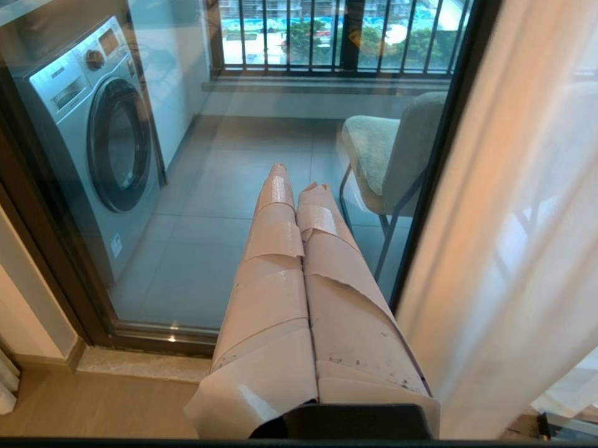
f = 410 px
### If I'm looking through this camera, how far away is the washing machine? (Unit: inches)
Close to 31.2 inches.

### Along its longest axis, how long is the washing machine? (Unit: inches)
close to 18.1 inches

